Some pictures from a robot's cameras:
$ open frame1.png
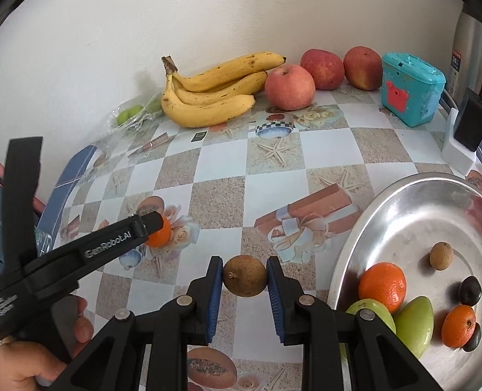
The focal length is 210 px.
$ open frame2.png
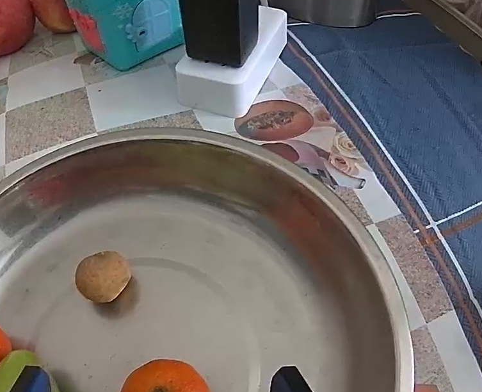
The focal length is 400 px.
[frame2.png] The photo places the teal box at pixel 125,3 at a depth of 0.245 m.
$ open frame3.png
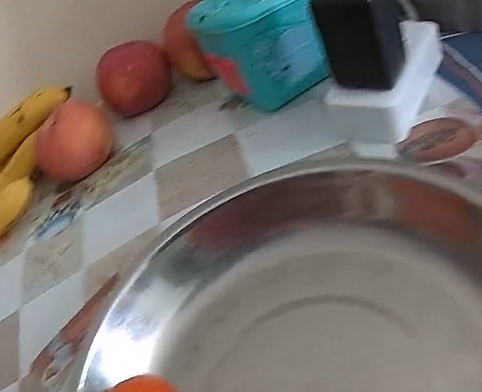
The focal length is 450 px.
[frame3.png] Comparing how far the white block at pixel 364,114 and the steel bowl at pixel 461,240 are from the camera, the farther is the white block.
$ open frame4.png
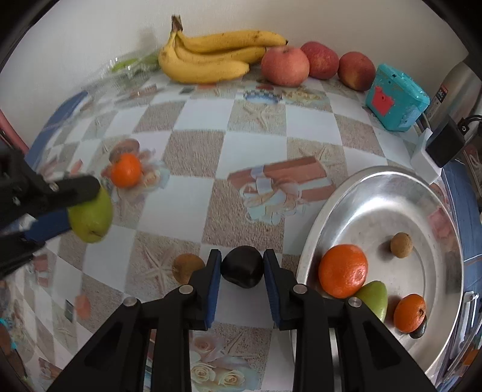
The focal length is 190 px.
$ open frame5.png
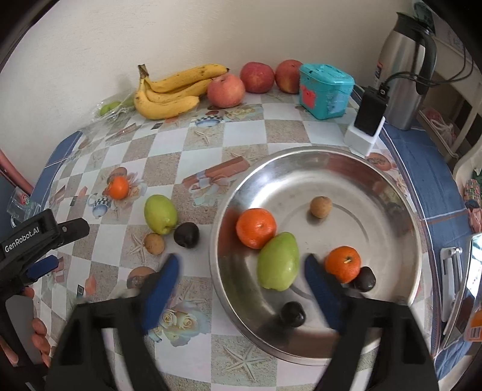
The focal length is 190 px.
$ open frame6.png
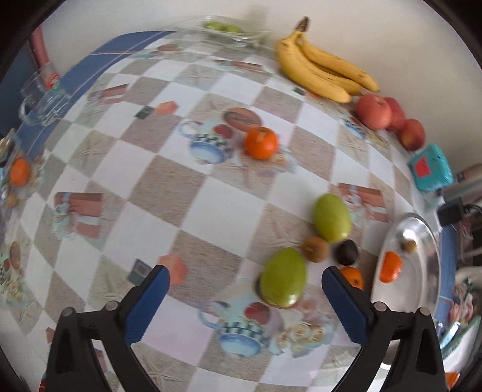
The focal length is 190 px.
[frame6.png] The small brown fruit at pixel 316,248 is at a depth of 0.162 m.
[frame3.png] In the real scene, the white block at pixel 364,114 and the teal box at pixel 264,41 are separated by 0.087 m, point to point.
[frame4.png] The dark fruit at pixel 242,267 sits 0.115 m from the camera.
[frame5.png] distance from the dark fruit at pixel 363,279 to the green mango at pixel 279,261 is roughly 0.093 m
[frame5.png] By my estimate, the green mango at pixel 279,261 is 0.149 m from the camera.
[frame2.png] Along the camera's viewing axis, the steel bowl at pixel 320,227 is 0.181 m out.
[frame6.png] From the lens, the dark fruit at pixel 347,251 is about 0.167 m away.
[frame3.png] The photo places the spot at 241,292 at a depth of 0.232 m.
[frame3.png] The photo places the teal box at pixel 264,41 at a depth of 0.298 m.
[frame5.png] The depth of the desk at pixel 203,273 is 0.186 m.
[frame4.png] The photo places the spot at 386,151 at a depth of 0.178 m.
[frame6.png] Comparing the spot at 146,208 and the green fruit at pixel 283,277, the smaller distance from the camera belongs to the green fruit at pixel 283,277.
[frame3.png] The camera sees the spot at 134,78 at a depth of 0.401 m.
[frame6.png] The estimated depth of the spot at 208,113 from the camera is 0.210 m.
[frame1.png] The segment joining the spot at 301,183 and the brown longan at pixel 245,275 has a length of 0.126 m.
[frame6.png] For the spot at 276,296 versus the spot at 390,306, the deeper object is the spot at 390,306.
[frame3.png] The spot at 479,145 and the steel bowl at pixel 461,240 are 0.087 m apart.
